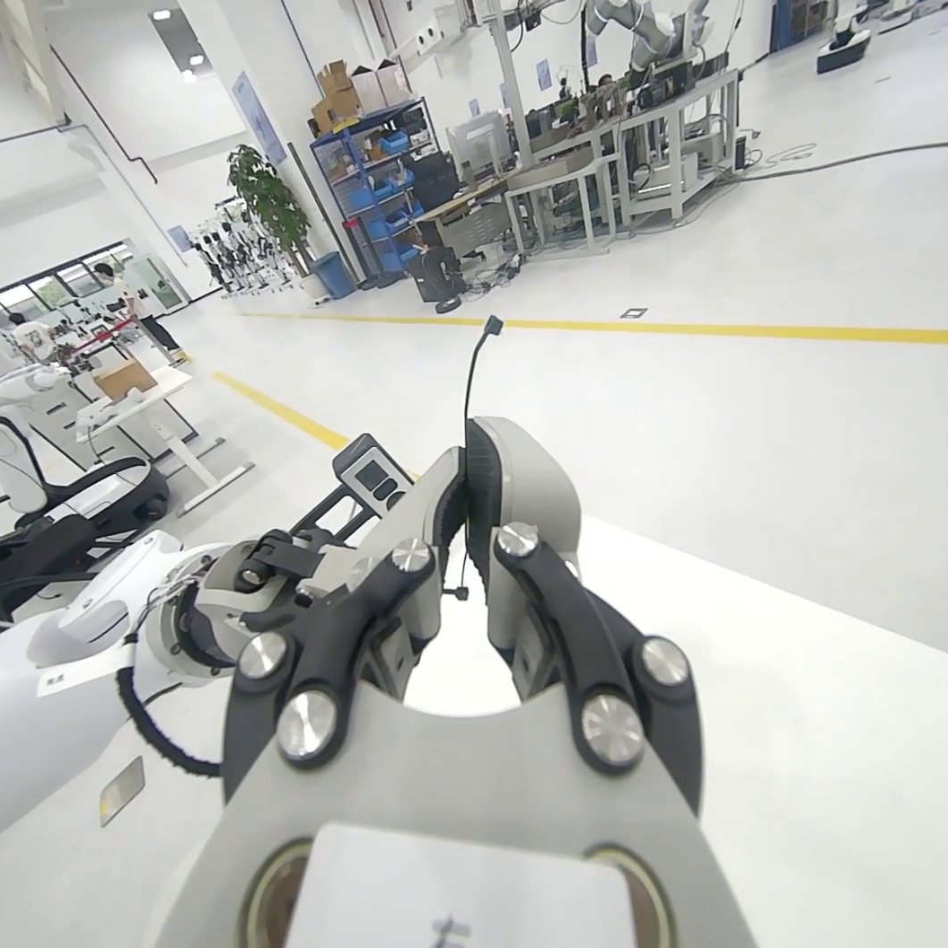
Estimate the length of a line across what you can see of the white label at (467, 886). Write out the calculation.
True size ≈ 3.5 cm
Edge pixels: (302, 886), (626, 886)
Size in pixels = 626 − 302 = 324 px
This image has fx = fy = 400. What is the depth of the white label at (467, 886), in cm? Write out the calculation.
Depth = focal length × true size ÷ size in pixels = 400 × 3.5 ÷ 324 = 4.3 cm
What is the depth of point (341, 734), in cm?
5.7
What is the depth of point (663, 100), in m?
3.040
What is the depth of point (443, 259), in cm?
379.4
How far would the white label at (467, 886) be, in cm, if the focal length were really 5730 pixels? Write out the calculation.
Depth = focal length × true size ÷ size in pixels = 5730 × 3.5 ÷ 324 = 61.9 cm
